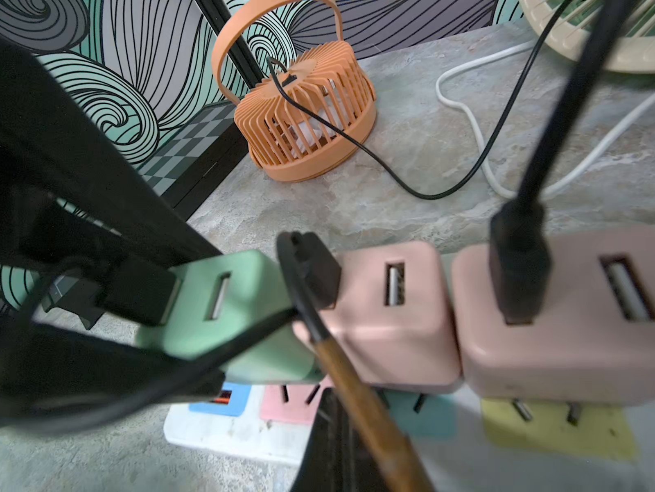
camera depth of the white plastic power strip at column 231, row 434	12.5 centimetres.
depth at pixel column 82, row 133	6.8 centimetres.
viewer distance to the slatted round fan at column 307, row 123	25.1 centimetres.
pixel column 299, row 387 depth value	11.5 centimetres.
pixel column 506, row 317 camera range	6.0 centimetres.
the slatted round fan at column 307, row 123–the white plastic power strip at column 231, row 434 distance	22.3 centimetres.
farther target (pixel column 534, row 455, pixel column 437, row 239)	Pixel column 437, row 239.
